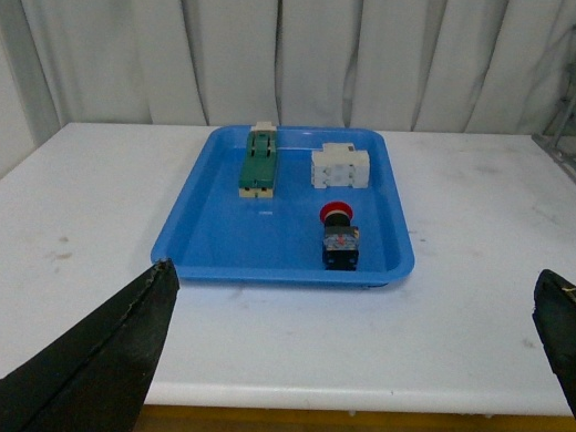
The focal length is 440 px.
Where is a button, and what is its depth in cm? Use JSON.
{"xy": [339, 232], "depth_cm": 46.5}
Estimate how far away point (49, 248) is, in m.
0.493
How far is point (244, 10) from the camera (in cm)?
64.0
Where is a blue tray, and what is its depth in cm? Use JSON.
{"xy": [211, 245], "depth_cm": 49.9}
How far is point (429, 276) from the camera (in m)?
0.464
